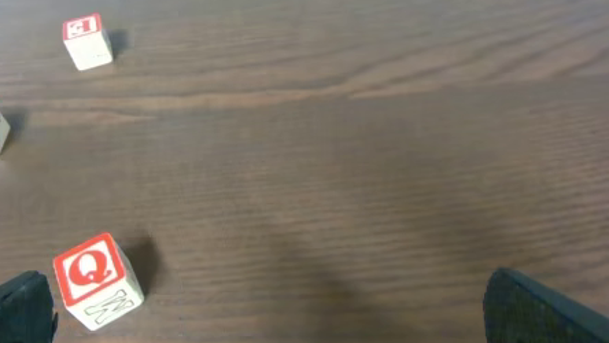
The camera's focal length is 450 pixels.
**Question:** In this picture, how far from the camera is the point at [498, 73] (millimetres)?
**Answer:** 325

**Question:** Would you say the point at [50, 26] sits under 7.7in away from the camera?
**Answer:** no

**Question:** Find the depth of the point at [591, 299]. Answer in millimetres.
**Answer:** 225

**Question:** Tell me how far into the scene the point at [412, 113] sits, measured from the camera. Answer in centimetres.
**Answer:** 30.4

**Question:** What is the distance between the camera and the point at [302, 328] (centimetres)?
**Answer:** 22.0

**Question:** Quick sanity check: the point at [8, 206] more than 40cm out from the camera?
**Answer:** no

